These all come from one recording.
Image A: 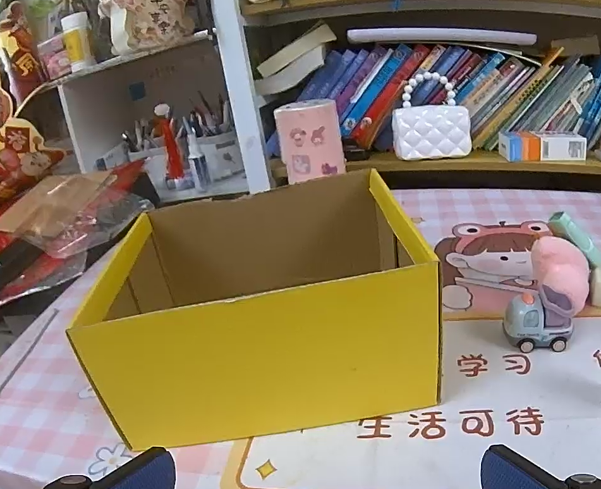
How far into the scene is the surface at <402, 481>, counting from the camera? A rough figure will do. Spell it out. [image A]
Two hundred seventy-three millimetres

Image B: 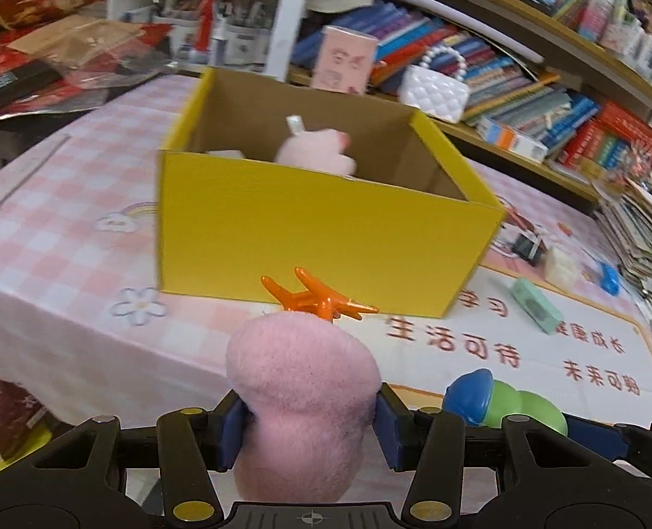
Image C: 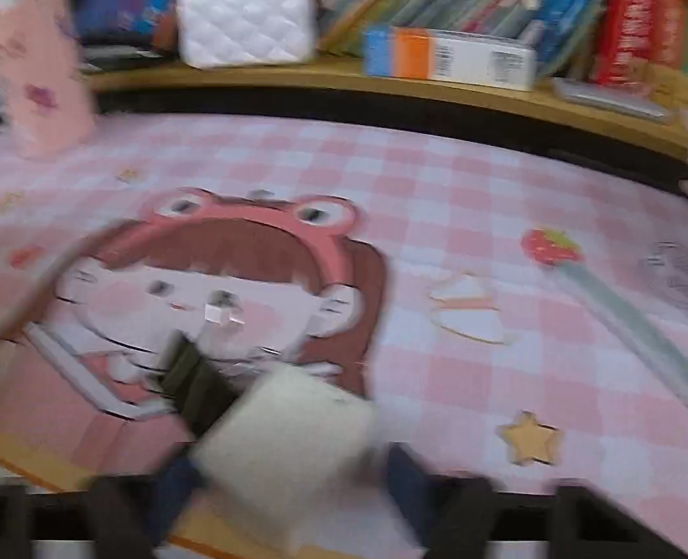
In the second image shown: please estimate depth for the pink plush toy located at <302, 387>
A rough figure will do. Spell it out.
One hundred twenty-one millimetres

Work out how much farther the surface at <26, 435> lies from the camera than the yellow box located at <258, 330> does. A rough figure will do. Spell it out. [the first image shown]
Seventy-two millimetres

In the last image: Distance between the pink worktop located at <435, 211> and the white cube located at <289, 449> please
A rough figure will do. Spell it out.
Two hundred eight millimetres

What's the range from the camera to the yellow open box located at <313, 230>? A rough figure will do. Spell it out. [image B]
Two hundred seventy-two millimetres

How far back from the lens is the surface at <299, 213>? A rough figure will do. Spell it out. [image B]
Two hundred sixty-one millimetres

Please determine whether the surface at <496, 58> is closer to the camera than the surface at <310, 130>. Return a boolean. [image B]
False

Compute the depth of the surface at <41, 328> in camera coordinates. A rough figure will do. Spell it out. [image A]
Five hundred fifty-three millimetres

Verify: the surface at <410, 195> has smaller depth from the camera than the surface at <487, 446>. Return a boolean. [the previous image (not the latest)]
False

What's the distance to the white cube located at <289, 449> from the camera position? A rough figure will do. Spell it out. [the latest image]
One hundred forty-four millimetres

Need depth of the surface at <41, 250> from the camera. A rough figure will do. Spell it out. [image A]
Six hundred ninety-six millimetres

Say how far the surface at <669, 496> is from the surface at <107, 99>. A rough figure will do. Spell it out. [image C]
Six hundred twenty millimetres

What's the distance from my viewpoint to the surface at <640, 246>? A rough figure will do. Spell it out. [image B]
Five hundred sixty-nine millimetres

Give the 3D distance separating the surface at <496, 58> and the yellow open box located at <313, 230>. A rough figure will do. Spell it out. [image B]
Six hundred ninety-one millimetres

